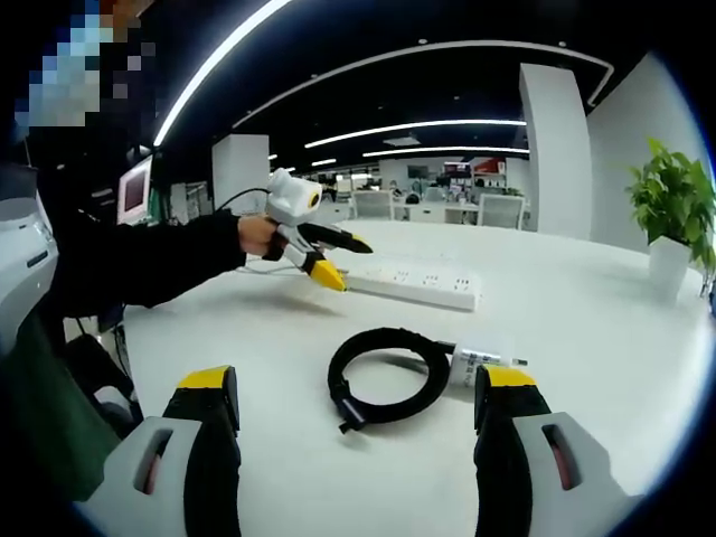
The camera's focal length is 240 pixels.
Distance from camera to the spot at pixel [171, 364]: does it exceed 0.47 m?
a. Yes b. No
b
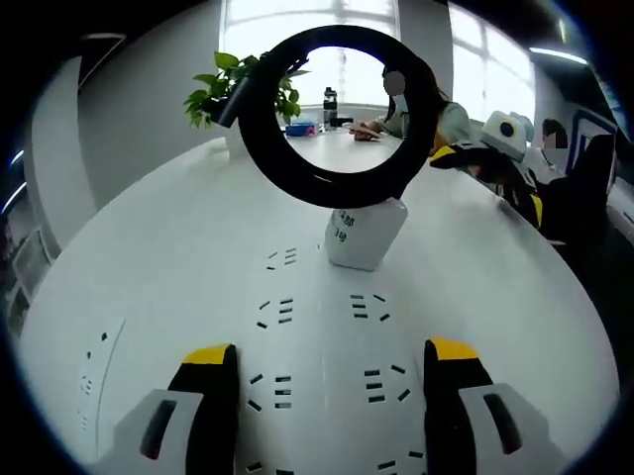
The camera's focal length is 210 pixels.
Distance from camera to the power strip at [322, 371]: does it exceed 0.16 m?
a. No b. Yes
a
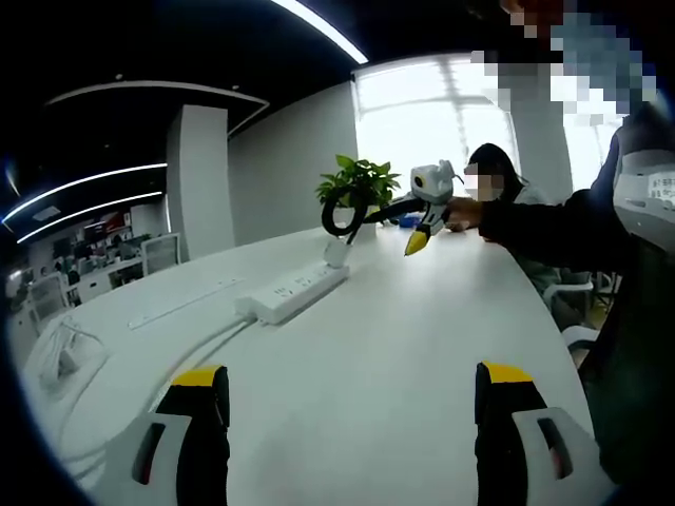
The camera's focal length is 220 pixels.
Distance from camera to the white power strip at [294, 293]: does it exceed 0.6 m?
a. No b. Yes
a
